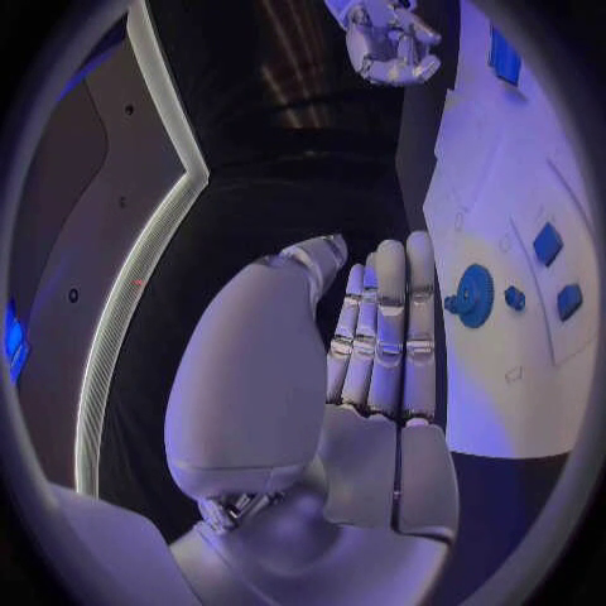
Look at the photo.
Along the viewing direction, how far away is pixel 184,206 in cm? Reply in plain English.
Seen from the camera, pixel 184,206 lies at a depth of 121.6 cm.

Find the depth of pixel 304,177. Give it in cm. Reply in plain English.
From where the picture was taken, pixel 304,177 is about 101.0 cm away.

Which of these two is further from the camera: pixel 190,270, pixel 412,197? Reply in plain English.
Between pixel 412,197 and pixel 190,270, the one that lies farther from the camera is pixel 190,270.

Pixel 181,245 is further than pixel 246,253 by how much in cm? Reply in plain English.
Relative to pixel 246,253, pixel 181,245 is further back by 20.1 cm.

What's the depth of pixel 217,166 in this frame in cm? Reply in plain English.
From the lens, pixel 217,166 is about 123.1 cm away.

